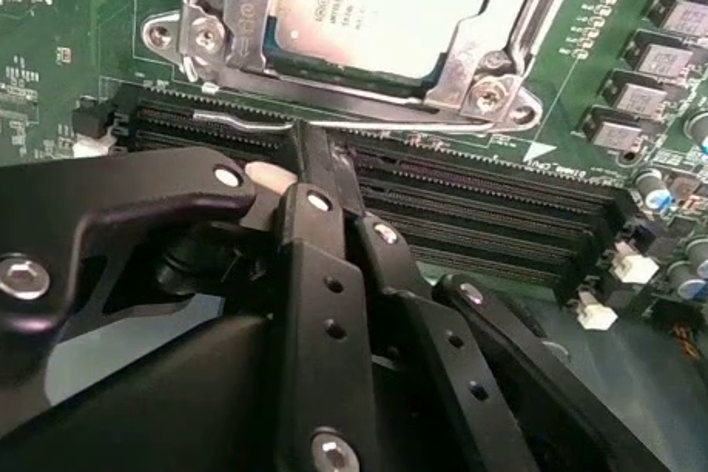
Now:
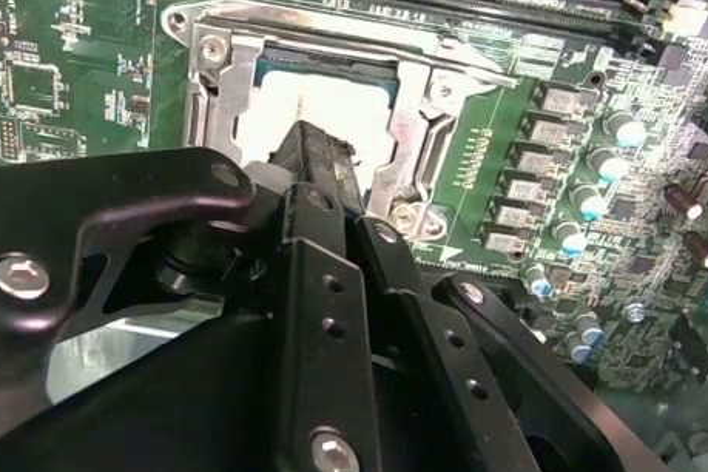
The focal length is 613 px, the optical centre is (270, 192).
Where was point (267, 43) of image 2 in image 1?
out of view
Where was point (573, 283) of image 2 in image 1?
[697, 197]
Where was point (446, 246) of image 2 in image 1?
[535, 141]
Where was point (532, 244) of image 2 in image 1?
[653, 142]
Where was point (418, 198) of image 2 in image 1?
[511, 68]
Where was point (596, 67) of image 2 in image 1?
out of view
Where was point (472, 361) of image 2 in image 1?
on the gripper
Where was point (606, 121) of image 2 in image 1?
out of view
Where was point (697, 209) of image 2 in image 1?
out of view
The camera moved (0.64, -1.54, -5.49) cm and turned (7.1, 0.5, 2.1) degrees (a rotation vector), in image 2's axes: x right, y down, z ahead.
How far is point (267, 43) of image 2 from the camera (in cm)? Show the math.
Same point in image 1: out of view, so can't triangulate
Estimated depth ~ 18.1 cm
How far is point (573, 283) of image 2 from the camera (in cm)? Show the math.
Same point in image 1: (697, 197)
Lens distortion: small
With the camera's turn undone = (697, 197) rotated by (-7.1, -0.5, -2.1) degrees = (693, 257)
Disparity in x = 693 - 573 = 120 px
Pixels from centre = 693 - 270 = 423 px
Depth = (focal length * move right - pixels from centre * move ahead) / disparity = (613 * 0.64 - 423 * (-5.49)) / 120 = (392.32 - (-2322.27)) / 120 = 2714.59 / 120 = 22.6 cm
